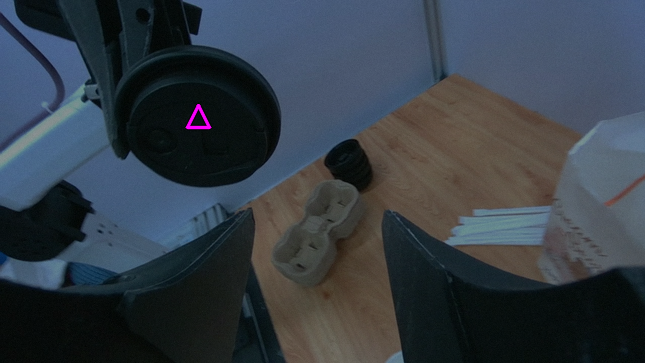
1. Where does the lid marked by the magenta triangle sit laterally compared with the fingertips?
Left 0.061 meters.
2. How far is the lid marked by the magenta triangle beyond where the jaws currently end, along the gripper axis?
0.051 meters.
